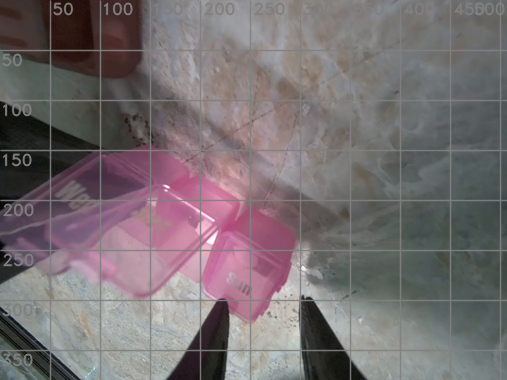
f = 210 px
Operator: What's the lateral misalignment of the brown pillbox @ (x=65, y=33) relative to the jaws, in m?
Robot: left: 0.079
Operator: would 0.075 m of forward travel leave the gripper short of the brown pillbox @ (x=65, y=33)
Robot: No.
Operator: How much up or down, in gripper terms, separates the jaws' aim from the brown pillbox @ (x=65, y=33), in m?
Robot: up: 0.102
